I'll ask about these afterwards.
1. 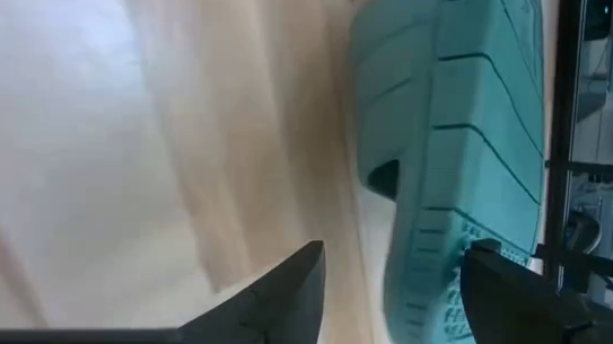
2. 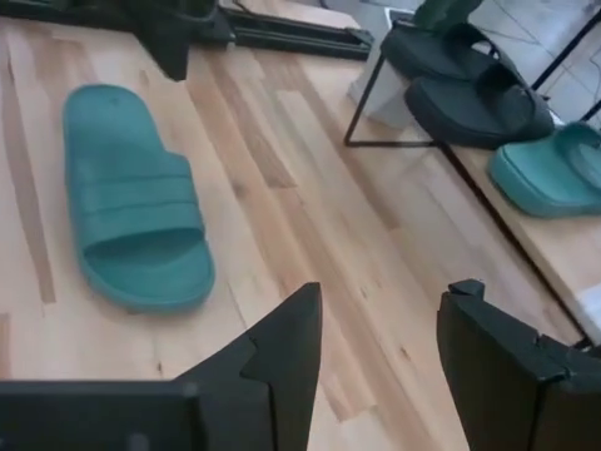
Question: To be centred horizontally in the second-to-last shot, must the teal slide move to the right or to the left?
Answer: left

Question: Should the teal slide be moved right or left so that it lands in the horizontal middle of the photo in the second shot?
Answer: right

